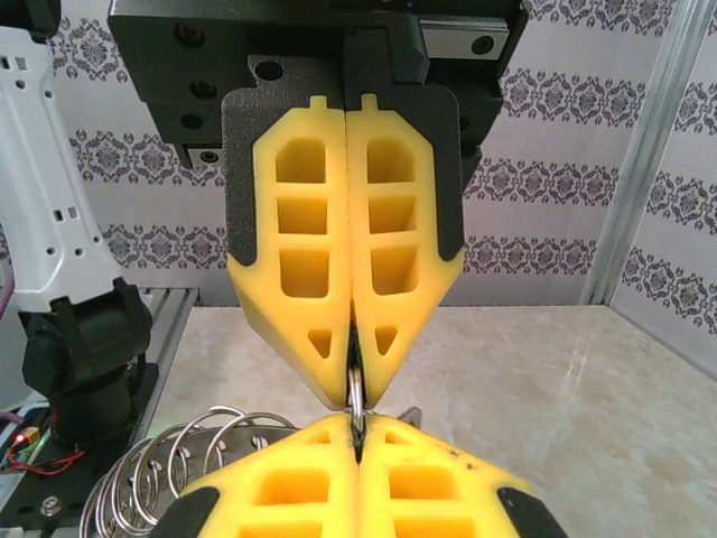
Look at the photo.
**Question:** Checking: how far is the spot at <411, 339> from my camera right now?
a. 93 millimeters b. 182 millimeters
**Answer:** a

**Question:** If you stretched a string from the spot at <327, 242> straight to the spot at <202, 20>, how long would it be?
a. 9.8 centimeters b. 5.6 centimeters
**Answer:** b

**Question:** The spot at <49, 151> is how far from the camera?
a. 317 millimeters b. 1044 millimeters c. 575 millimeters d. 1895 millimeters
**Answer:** a

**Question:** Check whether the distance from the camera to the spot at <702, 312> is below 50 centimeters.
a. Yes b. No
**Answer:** b

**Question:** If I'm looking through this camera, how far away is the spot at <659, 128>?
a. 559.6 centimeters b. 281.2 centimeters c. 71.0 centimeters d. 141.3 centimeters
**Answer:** c

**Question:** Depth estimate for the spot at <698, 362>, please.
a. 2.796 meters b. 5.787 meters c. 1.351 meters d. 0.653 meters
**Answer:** d

